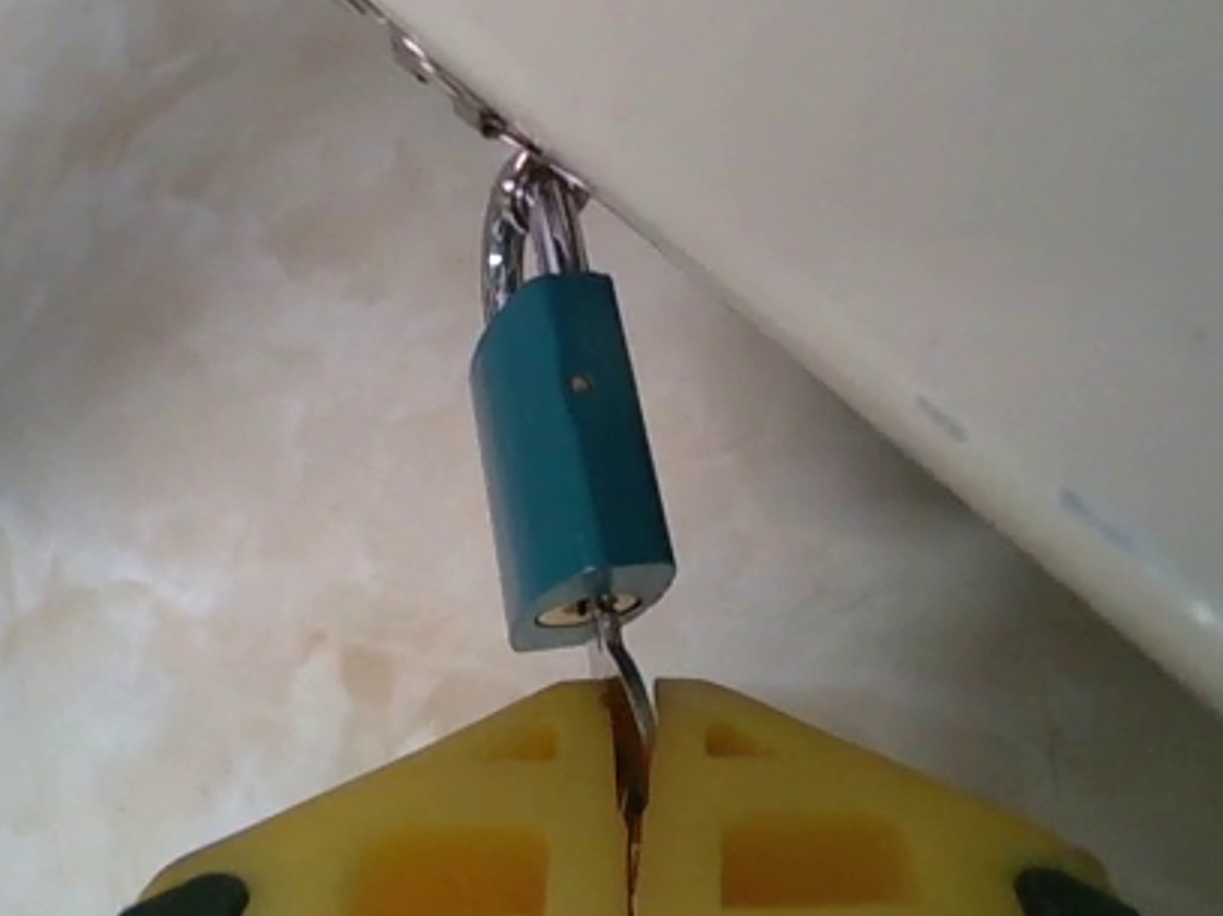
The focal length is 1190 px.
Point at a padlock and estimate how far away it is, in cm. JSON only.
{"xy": [581, 527], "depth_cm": 8.6}
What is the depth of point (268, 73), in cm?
22.9
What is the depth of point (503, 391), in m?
0.093
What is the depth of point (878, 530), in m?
0.129
